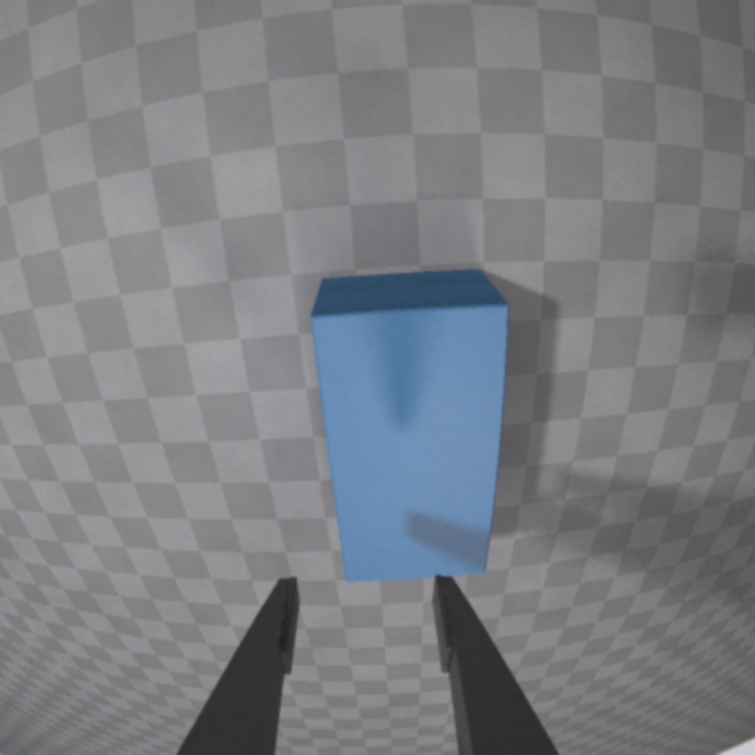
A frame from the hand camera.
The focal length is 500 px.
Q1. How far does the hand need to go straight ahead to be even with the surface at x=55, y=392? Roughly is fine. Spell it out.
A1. nine centimetres

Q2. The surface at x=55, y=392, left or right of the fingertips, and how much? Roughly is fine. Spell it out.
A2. left: fourteen centimetres

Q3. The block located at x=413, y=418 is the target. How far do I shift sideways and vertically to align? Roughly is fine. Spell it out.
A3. right: one centimetre, up: three centimetres

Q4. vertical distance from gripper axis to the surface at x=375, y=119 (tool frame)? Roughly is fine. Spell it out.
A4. up: twelve centimetres

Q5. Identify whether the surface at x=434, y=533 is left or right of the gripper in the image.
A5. right

